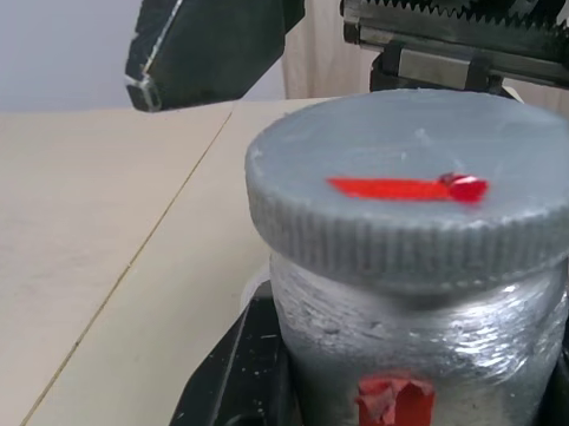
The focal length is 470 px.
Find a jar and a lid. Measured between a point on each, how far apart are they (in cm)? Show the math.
Jar: pixel (439, 294), depth ~ 5.2 cm
Lid: pixel (536, 159), depth ~ 5.9 cm
Offset in the image plane ~ 2.1 cm
Depth offset = 5.9 - 5.2 = 0.7 cm
Distance = sqrt(offset in the image plane**2 + depth offset**2) = sqrt(2.1**2 + 0.7**2) = 2.2 cm
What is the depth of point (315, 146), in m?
0.06
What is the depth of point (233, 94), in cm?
7.7
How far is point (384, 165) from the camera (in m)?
0.06
